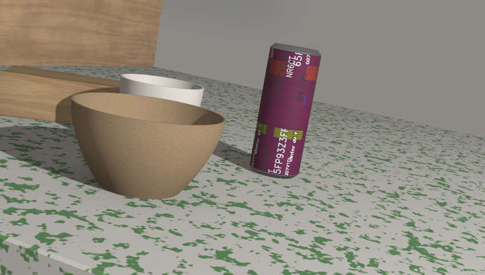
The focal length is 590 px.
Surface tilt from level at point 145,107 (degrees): 80
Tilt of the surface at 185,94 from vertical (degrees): 3
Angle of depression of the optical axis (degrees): 11
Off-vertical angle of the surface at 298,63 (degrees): 0
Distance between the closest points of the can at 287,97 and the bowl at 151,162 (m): 0.087
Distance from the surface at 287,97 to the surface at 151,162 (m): 0.194
